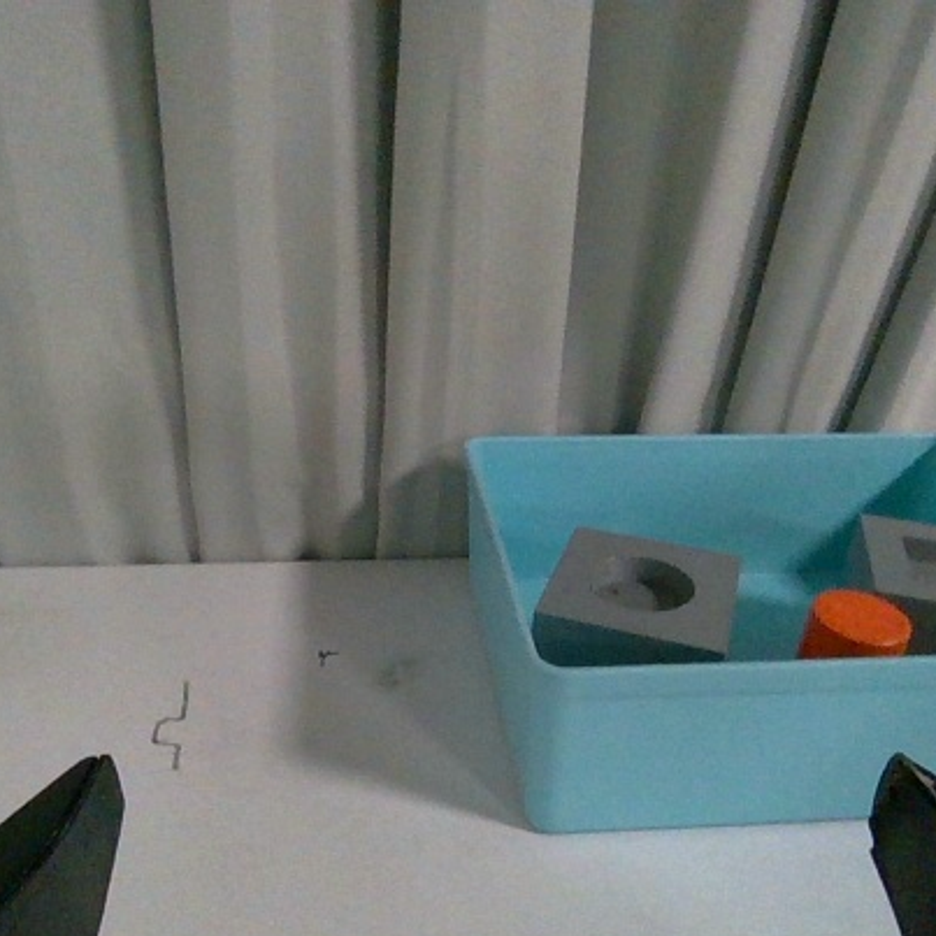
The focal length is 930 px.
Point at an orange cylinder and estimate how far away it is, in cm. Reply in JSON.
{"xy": [851, 625], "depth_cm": 42.7}
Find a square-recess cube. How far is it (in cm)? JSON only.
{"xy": [630, 602], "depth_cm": 46.6}
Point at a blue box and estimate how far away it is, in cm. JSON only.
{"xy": [753, 737], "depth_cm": 39.7}
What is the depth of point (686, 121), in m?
0.50
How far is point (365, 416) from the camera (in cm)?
57.8
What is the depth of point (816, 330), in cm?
56.4
